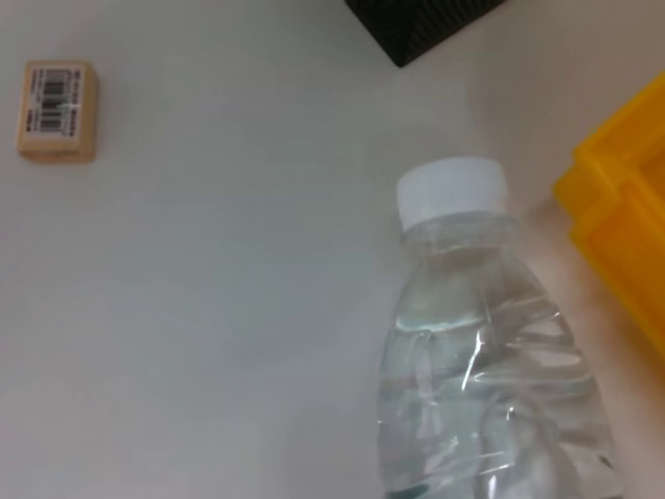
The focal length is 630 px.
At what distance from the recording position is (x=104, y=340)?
0.653ft

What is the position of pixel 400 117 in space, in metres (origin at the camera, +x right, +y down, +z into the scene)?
(0.021, -0.047, 0.223)

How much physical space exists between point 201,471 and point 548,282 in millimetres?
126

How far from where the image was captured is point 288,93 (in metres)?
0.223

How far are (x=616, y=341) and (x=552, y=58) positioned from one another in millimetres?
103

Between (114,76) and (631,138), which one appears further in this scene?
(114,76)

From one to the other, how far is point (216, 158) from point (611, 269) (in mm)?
130

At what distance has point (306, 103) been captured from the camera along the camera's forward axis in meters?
0.223

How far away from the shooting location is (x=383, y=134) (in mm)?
221

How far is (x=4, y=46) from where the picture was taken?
0.224 metres

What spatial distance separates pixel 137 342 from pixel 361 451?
0.078 meters

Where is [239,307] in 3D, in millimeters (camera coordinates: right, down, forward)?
(-32, 18, 203)

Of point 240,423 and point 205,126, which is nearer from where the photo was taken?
point 240,423

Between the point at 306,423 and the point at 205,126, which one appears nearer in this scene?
the point at 306,423

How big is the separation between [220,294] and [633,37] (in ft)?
0.580

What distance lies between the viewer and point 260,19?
0.231 metres

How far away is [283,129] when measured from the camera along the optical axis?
0.220m

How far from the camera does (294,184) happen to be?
215 millimetres

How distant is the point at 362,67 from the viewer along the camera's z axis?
0.227 meters

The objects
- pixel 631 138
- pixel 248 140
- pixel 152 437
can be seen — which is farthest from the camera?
pixel 248 140

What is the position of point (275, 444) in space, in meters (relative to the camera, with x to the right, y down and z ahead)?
(-0.020, 0.059, 0.193)

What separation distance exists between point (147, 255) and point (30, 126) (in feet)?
0.180

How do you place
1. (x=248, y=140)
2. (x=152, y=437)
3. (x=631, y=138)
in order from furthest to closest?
(x=248, y=140) > (x=152, y=437) > (x=631, y=138)
